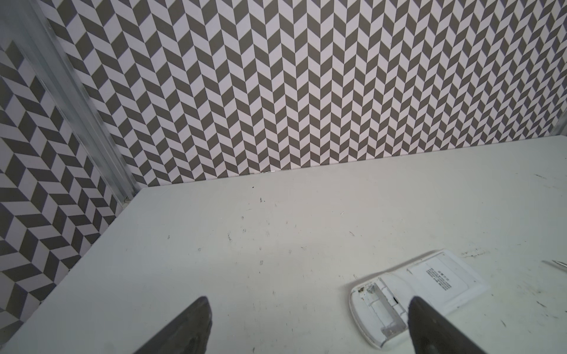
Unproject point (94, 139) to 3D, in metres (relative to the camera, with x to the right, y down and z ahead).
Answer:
(-0.394, -0.091, 0.375)

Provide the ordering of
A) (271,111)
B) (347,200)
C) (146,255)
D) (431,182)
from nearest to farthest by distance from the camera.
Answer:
(146,255), (347,200), (431,182), (271,111)

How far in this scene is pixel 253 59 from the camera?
1.246ft

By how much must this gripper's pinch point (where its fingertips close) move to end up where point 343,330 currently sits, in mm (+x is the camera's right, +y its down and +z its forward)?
(39, 72, 95)

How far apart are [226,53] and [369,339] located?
458 mm

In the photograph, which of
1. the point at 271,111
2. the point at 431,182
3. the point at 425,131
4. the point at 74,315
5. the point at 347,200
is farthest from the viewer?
the point at 425,131

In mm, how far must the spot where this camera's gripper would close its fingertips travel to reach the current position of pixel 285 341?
119

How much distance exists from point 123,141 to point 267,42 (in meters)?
0.35

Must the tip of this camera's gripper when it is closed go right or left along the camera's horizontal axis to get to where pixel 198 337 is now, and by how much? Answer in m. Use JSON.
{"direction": "left", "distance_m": 0.041}

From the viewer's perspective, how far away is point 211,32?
351 mm

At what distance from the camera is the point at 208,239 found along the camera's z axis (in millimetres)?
289

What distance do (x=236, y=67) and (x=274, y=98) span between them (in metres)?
0.09

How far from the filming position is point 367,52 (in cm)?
40.8

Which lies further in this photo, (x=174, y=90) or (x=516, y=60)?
(x=516, y=60)

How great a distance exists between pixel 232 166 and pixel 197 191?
0.10 metres

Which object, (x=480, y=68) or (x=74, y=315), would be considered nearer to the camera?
(x=74, y=315)

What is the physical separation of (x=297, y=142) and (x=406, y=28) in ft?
1.00

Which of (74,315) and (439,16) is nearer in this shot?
(74,315)

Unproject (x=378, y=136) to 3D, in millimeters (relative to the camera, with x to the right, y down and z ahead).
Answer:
(190, -131, 500)

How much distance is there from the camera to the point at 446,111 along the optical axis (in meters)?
0.50

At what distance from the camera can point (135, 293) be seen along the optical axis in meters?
0.23

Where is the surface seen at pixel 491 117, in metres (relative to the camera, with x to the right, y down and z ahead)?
(0.502, -0.189, 0.531)

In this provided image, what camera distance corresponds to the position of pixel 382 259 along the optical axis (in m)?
0.25

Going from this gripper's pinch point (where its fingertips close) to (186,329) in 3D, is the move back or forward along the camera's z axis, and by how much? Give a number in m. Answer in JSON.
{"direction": "back", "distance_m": 0.024}

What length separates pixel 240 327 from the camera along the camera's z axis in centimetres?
19.2

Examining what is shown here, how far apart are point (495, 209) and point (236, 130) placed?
1.614 feet

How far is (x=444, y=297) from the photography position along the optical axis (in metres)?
0.20
